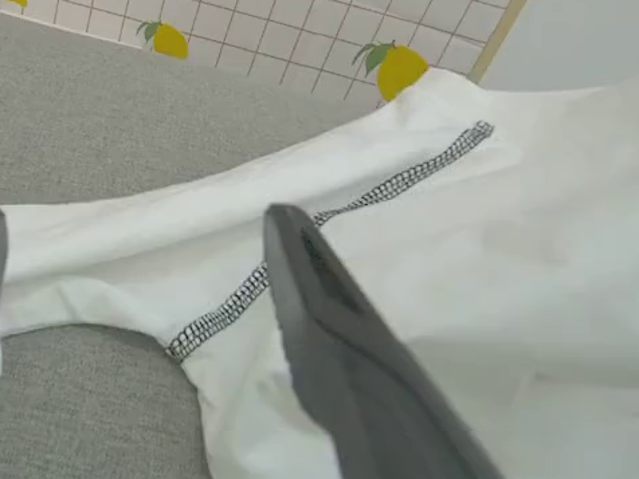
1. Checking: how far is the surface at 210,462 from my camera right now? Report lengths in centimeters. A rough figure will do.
20
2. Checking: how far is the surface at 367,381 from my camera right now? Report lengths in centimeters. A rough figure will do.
8
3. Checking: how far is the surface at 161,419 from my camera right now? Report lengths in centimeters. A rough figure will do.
21
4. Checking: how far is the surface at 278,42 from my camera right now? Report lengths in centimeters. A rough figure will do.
94
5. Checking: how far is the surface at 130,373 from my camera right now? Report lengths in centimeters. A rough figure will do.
21
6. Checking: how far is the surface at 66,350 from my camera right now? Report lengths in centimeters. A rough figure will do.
21
